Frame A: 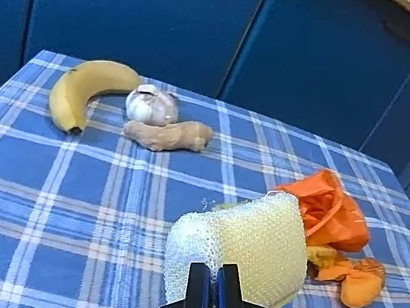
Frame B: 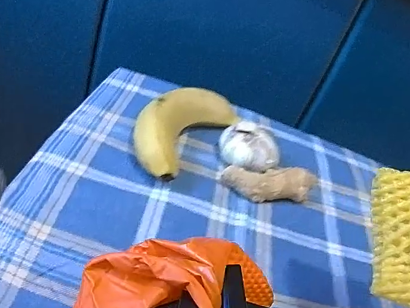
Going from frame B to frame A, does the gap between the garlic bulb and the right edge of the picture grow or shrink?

grow

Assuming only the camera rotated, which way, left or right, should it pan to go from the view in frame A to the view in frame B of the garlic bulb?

left

